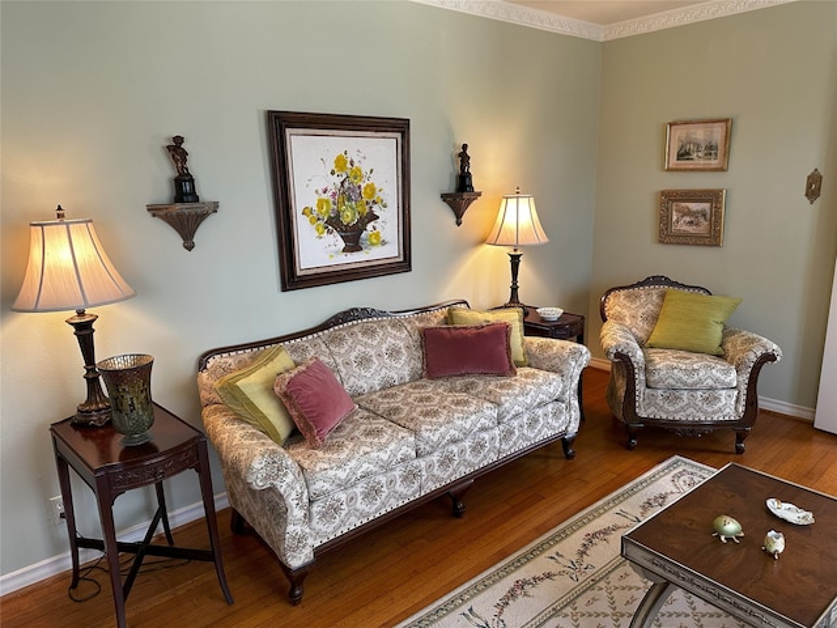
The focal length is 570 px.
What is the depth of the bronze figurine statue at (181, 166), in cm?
266.4
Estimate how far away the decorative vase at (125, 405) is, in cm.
220.1
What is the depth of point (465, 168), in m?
3.848
